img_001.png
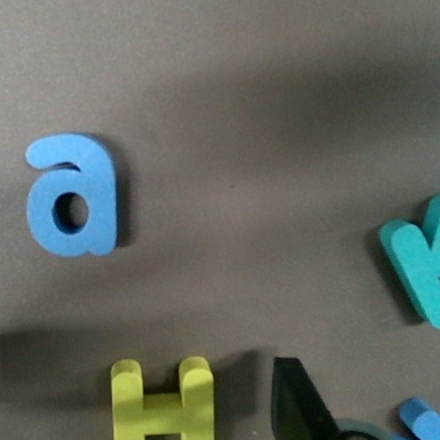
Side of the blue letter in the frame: left.
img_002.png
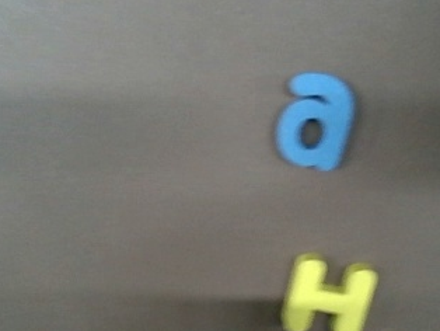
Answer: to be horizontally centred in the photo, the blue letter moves left.
